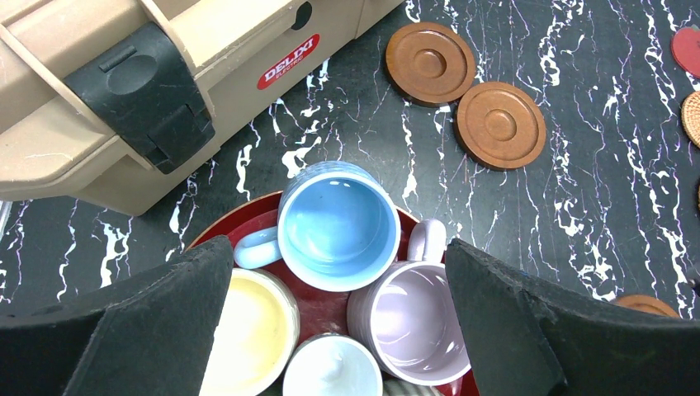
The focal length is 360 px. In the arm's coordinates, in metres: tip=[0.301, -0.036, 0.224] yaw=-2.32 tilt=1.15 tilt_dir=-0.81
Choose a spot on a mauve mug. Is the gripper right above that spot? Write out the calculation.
Mauve mug: pixel (413, 326)
Going straight down, the gripper lands at: (316, 270)
Error right in the picture ≈ 0.093 m
Error up in the picture ≈ -0.046 m
Picture right, in the arm's axes = (cos(yaw), sin(yaw)) = (cos(-2.32), sin(-2.32)) = (-0.681, -0.732)
Picture up, in the arm's axes = (-sin(yaw), cos(yaw)) = (0.732, -0.681)
Move = error right × picture right + error up × picture up = 0.093 × (-0.681, -0.732) + (-0.046) × (0.732, -0.681) = (-0.097, -0.037) m
Target = tip + move = (0.301, -0.036) + (-0.097, -0.037) = (0.204, -0.073) m
Length of the move = √((-0.097)² + (-0.037)²) = 0.104 m
Lined up (within 0.02 m)? 0.104 ≥ 0.02, so no
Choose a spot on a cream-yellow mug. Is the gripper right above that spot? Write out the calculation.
Cream-yellow mug: pixel (248, 330)
Going straight down, the gripper lands at: (316, 270)
Error right in the picture ≈ -0.049 m
Error up in the picture ≈ -0.044 m
Picture right, in the arm's axes = (cos(yaw), sin(yaw)) = (cos(-2.32), sin(-2.32)) = (-0.681, -0.732)
Picture up, in the arm's axes = (-sin(yaw), cos(yaw)) = (0.732, -0.681)
Move = error right × picture right + error up × picture up = -0.049 × (-0.681, -0.732) + (-0.044) × (0.732, -0.681) = (0.001, 0.066) m
Target = tip + move = (0.301, -0.036) + (0.001, 0.066) = (0.302, 0.030) m
Length of the move = √(0.001² + 0.066²) = 0.066 m
Lined up (within 0.02 m)? 0.066 ≥ 0.02, so no
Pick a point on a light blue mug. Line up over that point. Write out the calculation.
Light blue mug: pixel (334, 223)
Going straight down, the gripper lands at: (316, 270)
Error right in the picture ≈ 0.019 m
Error up in the picture ≈ 0.047 m
Picture right, in the arm's axes = (cos(yaw), sin(yaw)) = (cos(-2.32), sin(-2.32)) = (-0.681, -0.732)
Picture up, in the arm's axes = (-sin(yaw), cos(yaw)) = (0.732, -0.681)
Move = error right × picture right + error up × picture up = 0.019 × (-0.681, -0.732) + 0.047 × (0.732, -0.681) = (0.021, -0.046) m
Target = tip + move = (0.301, -0.036) + (0.021, -0.046) = (0.322, -0.082) m
Length of the move = √(0.021² + (-0.046)²) = 0.051 m
Lined up before the move (within 0.02 m)? 0.051 ≥ 0.02, so no
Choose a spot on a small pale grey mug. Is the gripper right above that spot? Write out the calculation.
Small pale grey mug: pixel (334, 371)
Going straight down, the gripper lands at: (316, 270)
Error right in the picture ≈ 0.014 m
Error up in the picture ≈ -0.072 m
Picture right, in the arm's axes = (cos(yaw), sin(yaw)) = (cos(-2.32), sin(-2.32)) = (-0.681, -0.732)
Picture up, in the arm's axes = (-sin(yaw), cos(yaw)) = (0.732, -0.681)
Move = error right × picture right + error up × picture up = 0.014 × (-0.681, -0.732) + (-0.072) × (0.732, -0.681) = (-0.062, 0.039) m
Target = tip + move = (0.301, -0.036) + (-0.062, 0.039) = (0.239, 0.003) m
Length of the move = √((-0.062)² + 0.039²) = 0.073 m
Lined up (within 0.02 m)? 0.073 ≥ 0.02, so no
